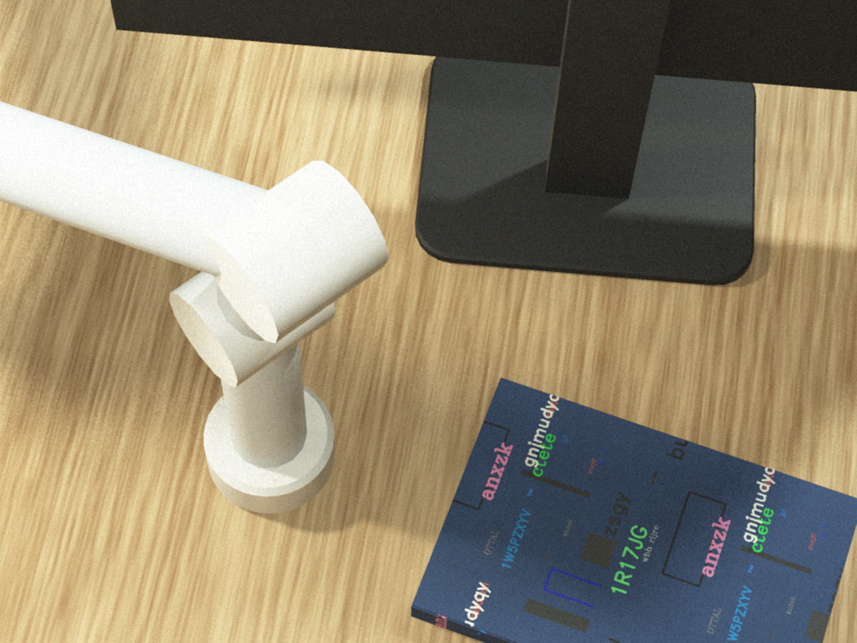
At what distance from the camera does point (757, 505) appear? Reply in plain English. Looks like 120.1 centimeters.
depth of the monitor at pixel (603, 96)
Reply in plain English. Estimated at 120.5 centimeters.
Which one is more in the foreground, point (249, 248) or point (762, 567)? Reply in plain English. Should be point (249, 248).
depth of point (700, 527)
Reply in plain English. I'd say 119.4 centimeters.
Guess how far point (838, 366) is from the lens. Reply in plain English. It's 126.5 centimeters away.
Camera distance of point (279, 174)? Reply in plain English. The camera is 132.2 centimeters from point (279, 174).
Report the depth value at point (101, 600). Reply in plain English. It's 118.5 centimeters away.
